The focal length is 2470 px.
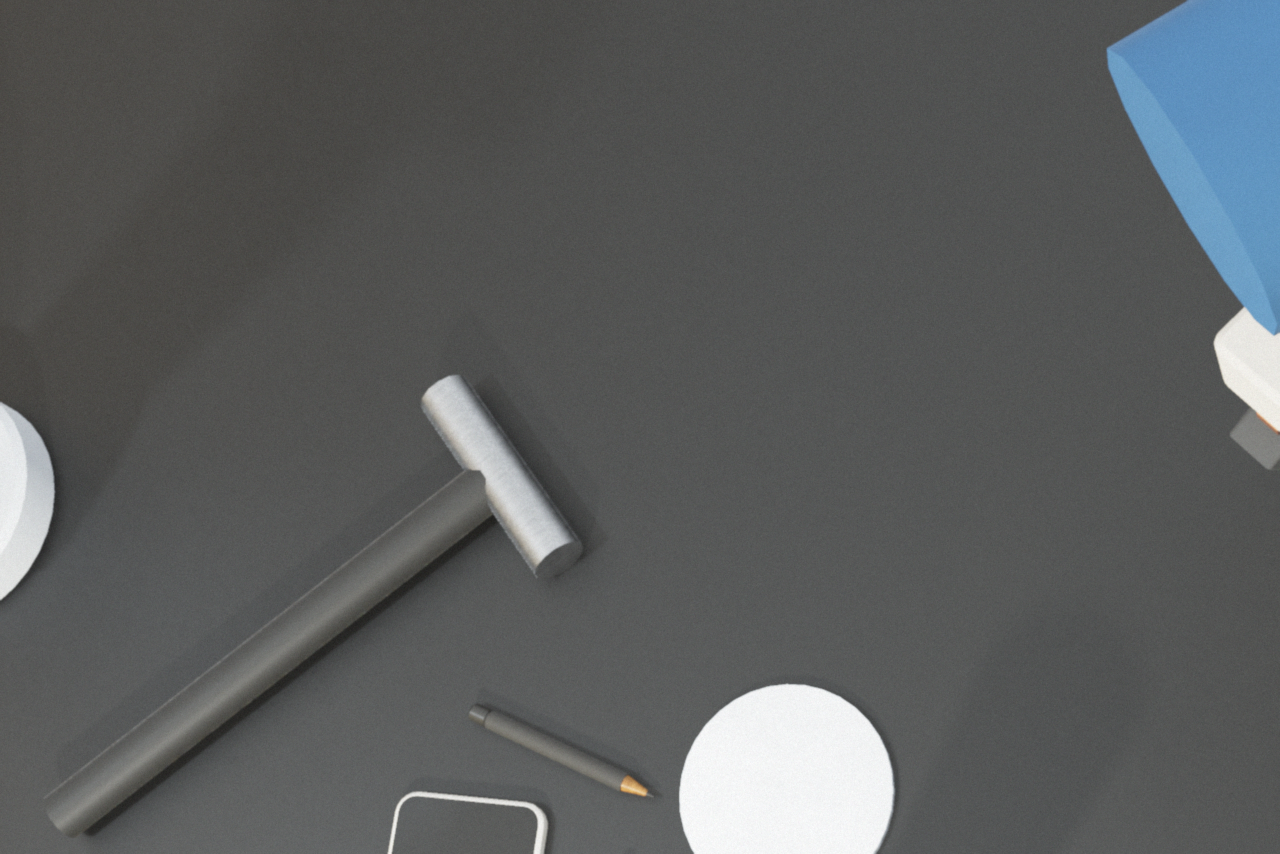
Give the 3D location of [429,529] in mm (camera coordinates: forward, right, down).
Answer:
(1190, -101, 49)

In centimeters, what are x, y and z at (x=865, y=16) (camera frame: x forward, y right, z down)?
(123.3, 11.2, -20.5)

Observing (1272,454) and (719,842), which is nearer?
(1272,454)

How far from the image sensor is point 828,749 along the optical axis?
1.115 m

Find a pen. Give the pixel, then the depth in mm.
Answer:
[555, 750], 1150 mm

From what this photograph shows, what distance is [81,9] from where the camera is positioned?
139.0 centimetres

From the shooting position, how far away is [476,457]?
1192 millimetres

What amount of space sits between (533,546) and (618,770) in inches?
4.46

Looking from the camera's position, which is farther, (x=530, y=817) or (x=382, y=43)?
(x=382, y=43)

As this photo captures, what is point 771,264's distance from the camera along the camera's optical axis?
3.955 ft

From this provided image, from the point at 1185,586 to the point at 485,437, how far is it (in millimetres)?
338

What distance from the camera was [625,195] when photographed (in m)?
1.243

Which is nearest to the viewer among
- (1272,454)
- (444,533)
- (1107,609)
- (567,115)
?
(1272,454)

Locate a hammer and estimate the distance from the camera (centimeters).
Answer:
(339, 601), 119.3 centimeters

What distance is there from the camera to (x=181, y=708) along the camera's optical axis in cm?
120.0

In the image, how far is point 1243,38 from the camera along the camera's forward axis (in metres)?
0.685

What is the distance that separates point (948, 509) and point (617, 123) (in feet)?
0.898

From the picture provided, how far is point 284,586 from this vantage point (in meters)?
1.233

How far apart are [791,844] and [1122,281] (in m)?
0.301
